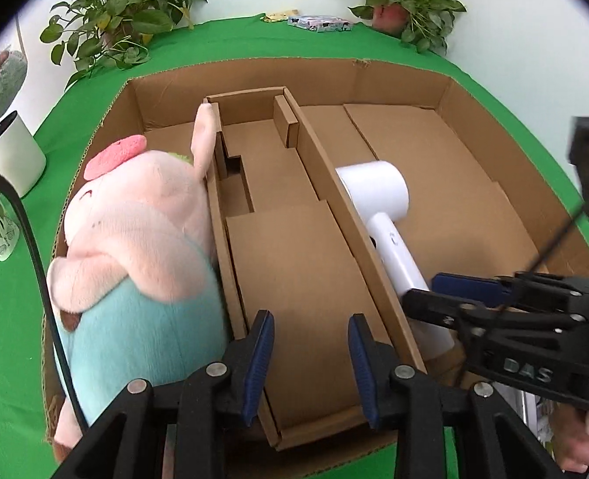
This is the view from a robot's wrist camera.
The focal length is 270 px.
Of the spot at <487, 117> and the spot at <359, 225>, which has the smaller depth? the spot at <359, 225>
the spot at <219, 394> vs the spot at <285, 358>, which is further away the spot at <285, 358>
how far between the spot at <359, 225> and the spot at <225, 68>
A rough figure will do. approximately 24 centimeters
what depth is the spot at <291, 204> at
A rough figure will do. approximately 19 centimeters
